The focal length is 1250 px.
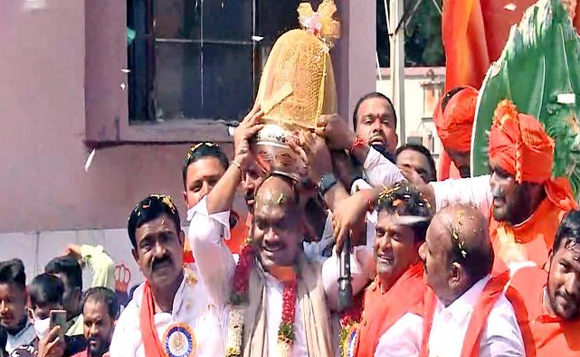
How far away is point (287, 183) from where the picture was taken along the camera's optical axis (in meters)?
3.98

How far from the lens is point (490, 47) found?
5.22 metres

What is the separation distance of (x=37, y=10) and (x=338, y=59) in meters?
1.88

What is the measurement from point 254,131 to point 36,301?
78.5 inches

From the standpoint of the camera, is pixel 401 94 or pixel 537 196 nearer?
pixel 537 196

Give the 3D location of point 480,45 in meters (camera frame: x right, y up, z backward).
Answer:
(0.79, 0.55, -5.16)

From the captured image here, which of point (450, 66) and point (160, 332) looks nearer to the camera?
point (160, 332)

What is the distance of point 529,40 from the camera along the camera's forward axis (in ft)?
14.6

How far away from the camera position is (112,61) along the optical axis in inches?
281

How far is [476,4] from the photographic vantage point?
5.13 metres

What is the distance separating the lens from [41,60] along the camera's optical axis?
698cm

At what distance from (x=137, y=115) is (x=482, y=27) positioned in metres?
2.79

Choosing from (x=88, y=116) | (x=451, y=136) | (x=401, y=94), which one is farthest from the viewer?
(x=401, y=94)

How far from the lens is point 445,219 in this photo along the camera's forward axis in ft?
11.6

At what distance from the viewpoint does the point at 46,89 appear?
7.00 meters

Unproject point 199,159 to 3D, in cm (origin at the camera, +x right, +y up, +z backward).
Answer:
(-33, 7, -455)

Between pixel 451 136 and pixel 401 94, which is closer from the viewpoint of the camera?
pixel 451 136

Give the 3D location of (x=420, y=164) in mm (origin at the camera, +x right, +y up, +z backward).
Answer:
(547, 61, -5262)

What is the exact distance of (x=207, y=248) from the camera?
3.93 metres

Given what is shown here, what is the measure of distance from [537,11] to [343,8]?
3.39m

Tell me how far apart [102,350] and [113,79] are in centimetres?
250

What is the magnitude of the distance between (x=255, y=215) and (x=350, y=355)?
53 cm

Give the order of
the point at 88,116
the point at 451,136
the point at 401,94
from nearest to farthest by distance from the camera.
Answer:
1. the point at 451,136
2. the point at 88,116
3. the point at 401,94
